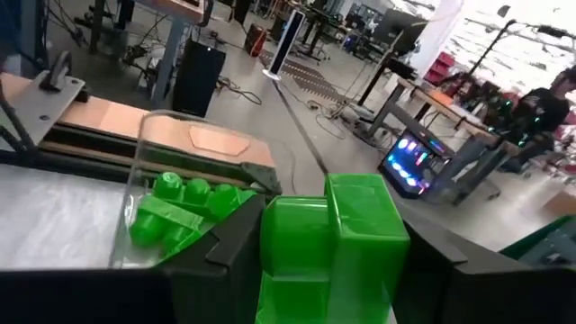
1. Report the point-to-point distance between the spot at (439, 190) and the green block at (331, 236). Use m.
roughly 3.18 metres
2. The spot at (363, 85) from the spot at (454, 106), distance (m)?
roughly 1.66 metres
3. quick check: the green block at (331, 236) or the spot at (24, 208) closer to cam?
the green block at (331, 236)
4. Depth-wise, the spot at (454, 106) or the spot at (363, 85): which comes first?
the spot at (454, 106)
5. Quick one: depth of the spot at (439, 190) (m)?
roughly 2.88 metres
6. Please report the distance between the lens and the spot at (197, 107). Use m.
roughly 2.28 metres
